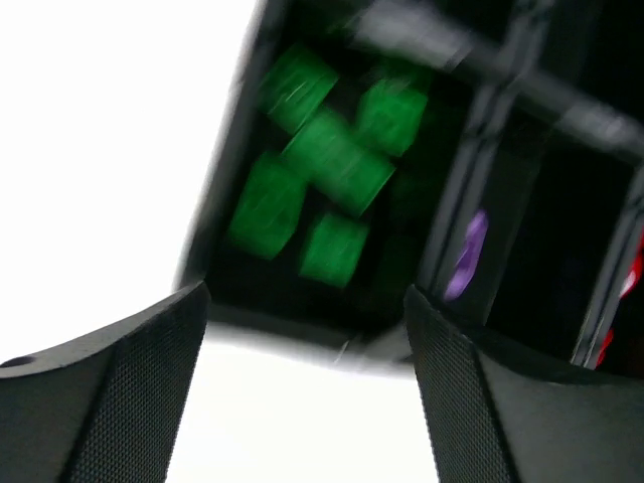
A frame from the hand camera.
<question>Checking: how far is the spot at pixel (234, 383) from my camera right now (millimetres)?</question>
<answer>approx. 261mm</answer>
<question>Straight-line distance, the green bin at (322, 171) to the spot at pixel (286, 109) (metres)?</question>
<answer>approx. 0.041m</answer>
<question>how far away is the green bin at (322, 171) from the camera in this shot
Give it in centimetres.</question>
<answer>approx. 23.6cm</answer>
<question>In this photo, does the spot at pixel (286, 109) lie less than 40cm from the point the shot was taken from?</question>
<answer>yes</answer>
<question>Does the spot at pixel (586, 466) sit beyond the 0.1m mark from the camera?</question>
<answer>no</answer>
